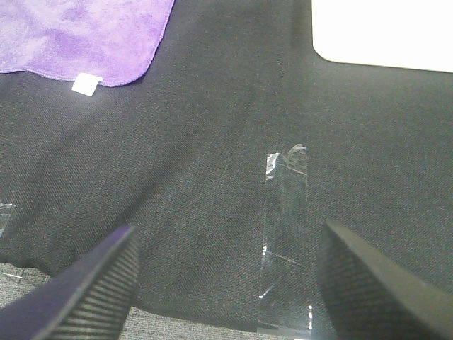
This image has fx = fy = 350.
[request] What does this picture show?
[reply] It shows a gripper's view of a dark cloth surface with a purple fabric, a flat white object and some clear tape on it.
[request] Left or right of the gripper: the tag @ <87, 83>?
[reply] left
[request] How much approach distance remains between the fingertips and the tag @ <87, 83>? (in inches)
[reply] 14
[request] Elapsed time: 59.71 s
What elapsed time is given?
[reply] The elapsed time is 59.71 s.
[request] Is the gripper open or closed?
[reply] The gripper is open.
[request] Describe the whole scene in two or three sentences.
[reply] A dark cloth covers most of the surface, with strips of clear tape along its lower part. A piece of soft purple fabric with a small white tag lies at the top left, and part of a flat white object with a rounded corner shows at the top right. Two blurry, ridged gripper fingers reach in from the bottom edge.
